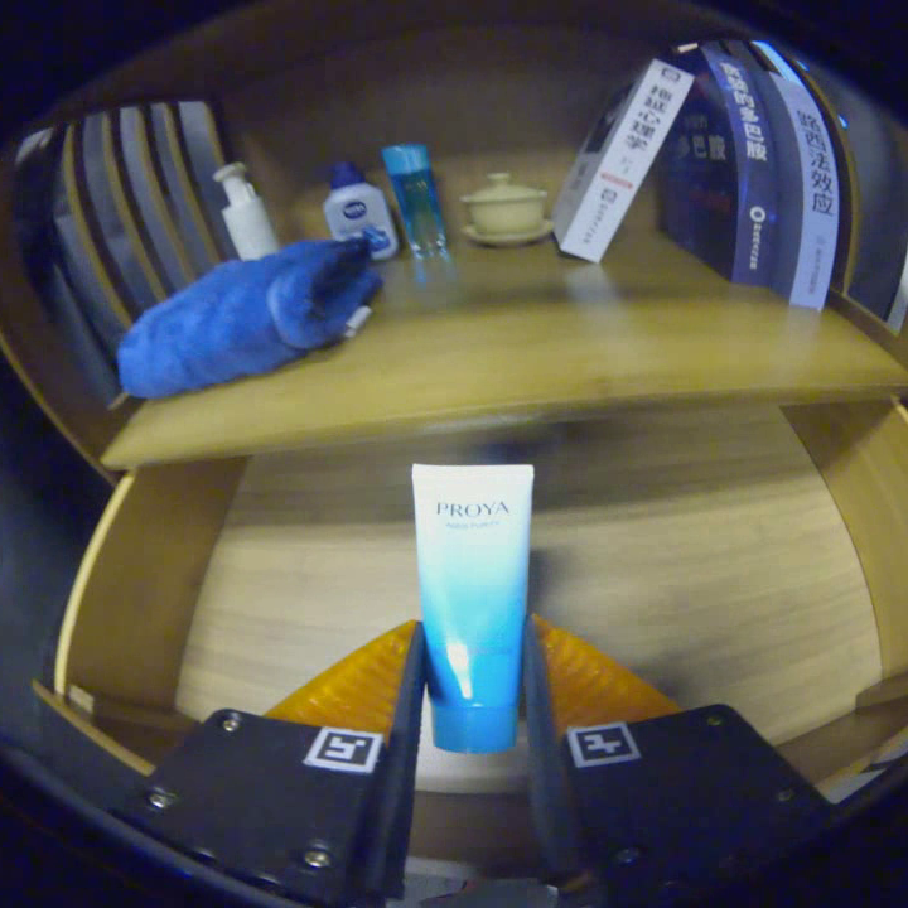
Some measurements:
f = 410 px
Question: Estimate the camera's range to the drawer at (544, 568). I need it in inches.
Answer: 9.5

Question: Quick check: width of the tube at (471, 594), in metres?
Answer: 0.033

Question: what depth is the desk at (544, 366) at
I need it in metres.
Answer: 0.188

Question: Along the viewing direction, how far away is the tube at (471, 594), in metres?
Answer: 0.122

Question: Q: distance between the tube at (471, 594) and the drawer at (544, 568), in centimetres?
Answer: 12.9

